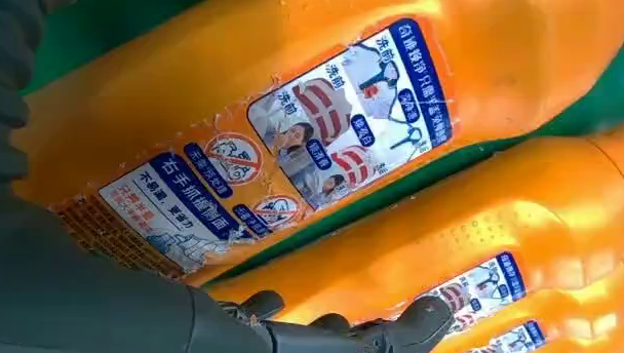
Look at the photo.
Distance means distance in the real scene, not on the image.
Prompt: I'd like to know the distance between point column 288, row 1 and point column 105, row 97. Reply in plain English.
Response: Estimated: 5.3cm.

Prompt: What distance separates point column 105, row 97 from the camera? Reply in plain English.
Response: Roughly 11.6cm.

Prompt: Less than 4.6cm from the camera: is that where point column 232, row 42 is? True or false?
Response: false

